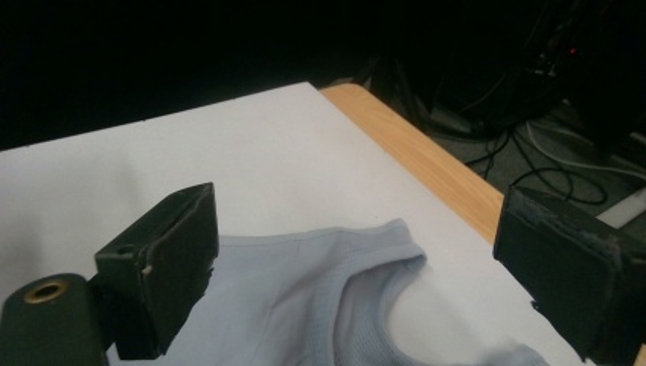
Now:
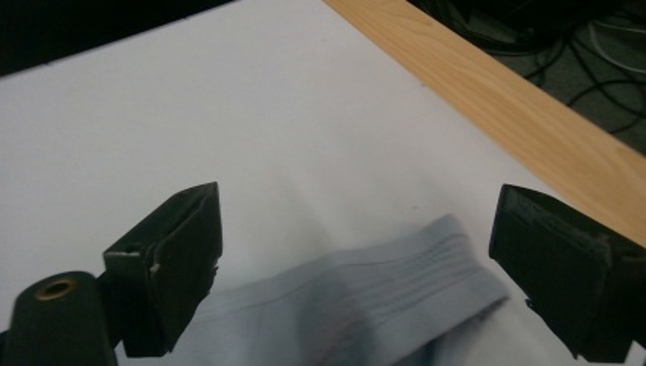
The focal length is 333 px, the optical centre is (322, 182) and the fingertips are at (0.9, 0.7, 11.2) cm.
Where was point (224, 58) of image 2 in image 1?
[260, 126]
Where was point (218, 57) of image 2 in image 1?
[256, 125]
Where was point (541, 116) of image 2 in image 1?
[457, 177]
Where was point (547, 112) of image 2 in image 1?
[461, 173]
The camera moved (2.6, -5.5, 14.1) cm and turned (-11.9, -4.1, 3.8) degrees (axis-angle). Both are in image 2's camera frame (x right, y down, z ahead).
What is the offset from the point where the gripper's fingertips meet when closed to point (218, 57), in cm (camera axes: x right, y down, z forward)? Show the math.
Match in image 1: (256, 125)
Lens distortion: small
Without the rotation = (256, 125) rotated by (11.9, 4.1, -3.8) degrees = (271, 55)
Disparity in x = 271 − 218 = 53 px
Pixels from centre = 271 − 322 = -51 px
Depth = (focal length × move right − pixels from centre × move ahead) / disparity = (333 × 2.6 − (-51) × 14.1) / 53 = (865.8 − (-719.1)) / 53 = 1584.9 / 53 = 29.9 cm
Right of the camera = (x − centre x) × depth / focal length = (218 − 322) × 29.9 / 333 = -9.3 cm
Down from the camera = (y − centre y) × depth / focal length = (57 − 182) × 29.9 / 333 = -11.2 cm
Offset = (right, down, depth) − fingertips = (-9.3, -11.2, 29.9) − (0.9, 0.7, 11.2) = (-10.2, -11.9, 18.7) cm
Between the fingers? no
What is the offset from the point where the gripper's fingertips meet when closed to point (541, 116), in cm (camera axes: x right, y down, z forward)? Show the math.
Match in image 1: (457, 177)
Lens distortion: small
Without the rotation = (457, 177) rotated by (11.9, 4.1, -3.8) degrees = (487, 95)
Disparity in x = 487 − 541 = -54 px
Pixels from centre = 487 − 322 = 165 px
Depth = (focal length × move right − pixels from centre × move ahead) / disparity = (333 × 2.6 − 165 × 14.1) / (-54) = (865.8 − 2326.5) / (-54) = -1460.7 / (-54) = 27.1 cm
Right of the camera ≈ 18.1 cm
Down from the camera ≈ -5.4 cm
Offset = (right, down, depth) − fingertips = (18.1, -5.4, 27.1) − (0.9, 0.7, 11.2) = (17.2, -6.1, 15.9) cm
Between the fingers? no
